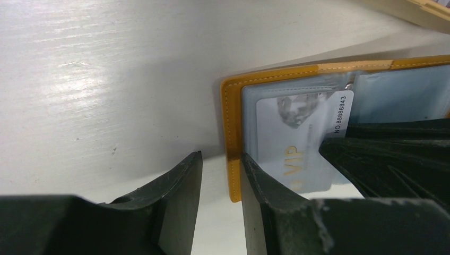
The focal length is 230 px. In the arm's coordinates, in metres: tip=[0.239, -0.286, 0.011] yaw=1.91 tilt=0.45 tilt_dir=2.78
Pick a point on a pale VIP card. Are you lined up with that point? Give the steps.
Pale VIP card: at (300, 119)
Spot straight below the gripper: (218, 149)
Error right in the image ≈ 0.049 m
Error up in the image ≈ 0.024 m
Image right, in the arm's axes = (cos(yaw), sin(yaw)) = (cos(1.91), sin(1.91)) = (-0.333, 0.943)
Image up, in the arm's axes = (-sin(yaw), cos(yaw)) = (-0.943, -0.333)
Move = error right * image right + error up * image up = 0.049 * (-0.333, 0.943) + 0.024 * (-0.943, -0.333) = (-0.039, 0.038) m
Target = tip + move = (0.239, -0.286) + (-0.039, 0.038) = (0.200, -0.248) m
Distance to move = sqrt((-0.039)^2 + 0.038^2) = 0.054 m
Lined up (within 0.02 m)? 0.054 >= 0.02, so no
